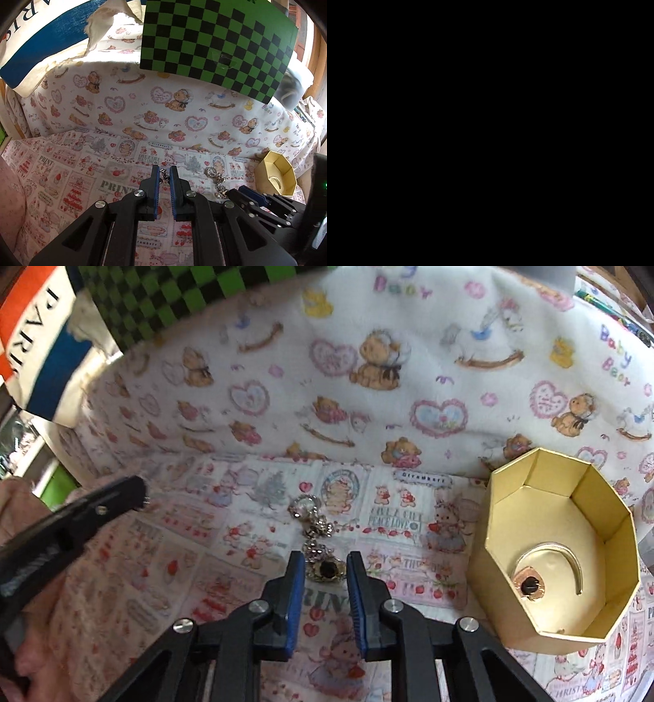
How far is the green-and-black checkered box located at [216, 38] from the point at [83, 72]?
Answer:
about 0.180m
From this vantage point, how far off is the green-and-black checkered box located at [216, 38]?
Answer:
about 0.084m
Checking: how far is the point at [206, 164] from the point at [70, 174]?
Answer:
about 0.239m
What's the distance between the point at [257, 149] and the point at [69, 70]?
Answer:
about 0.390m
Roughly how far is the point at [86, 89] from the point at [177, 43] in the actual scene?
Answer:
about 0.151m
